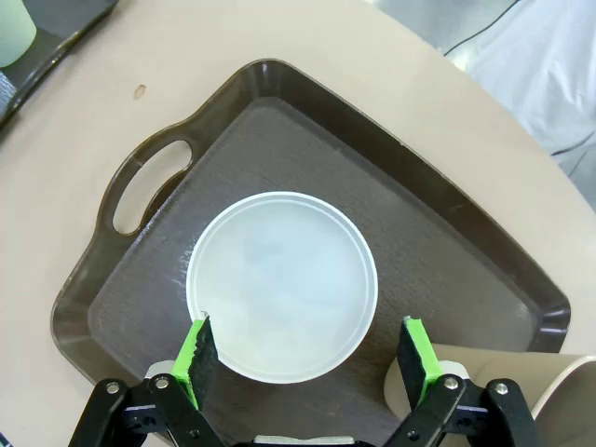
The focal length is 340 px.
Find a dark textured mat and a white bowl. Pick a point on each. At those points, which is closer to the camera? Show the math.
Dark textured mat: at (411, 234), depth ≈ 26.4 cm
White bowl: at (282, 284), depth ≈ 22.7 cm
Compare the depths: 22.7 < 26.4
Closer: white bowl
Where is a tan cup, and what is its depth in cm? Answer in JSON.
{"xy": [559, 400], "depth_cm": 13.5}
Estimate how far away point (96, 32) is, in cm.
26.0
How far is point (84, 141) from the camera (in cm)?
24.3
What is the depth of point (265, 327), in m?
0.22
